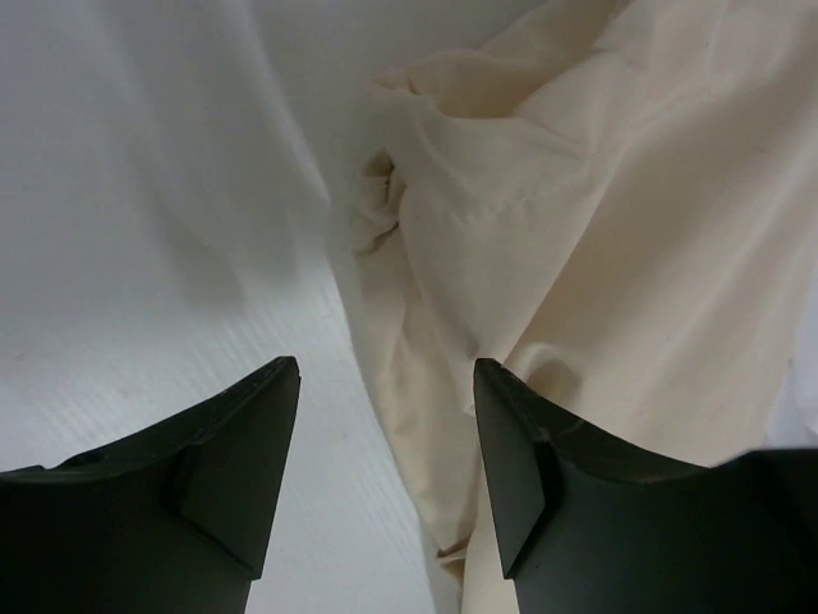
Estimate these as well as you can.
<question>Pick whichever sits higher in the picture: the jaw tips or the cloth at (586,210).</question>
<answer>In the picture, the cloth at (586,210) appears higher than the jaw tips.</answer>
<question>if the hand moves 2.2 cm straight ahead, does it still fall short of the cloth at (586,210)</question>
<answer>Yes</answer>
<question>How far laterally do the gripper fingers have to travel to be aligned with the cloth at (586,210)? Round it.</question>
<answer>0.06 m to the right, roughly.</answer>
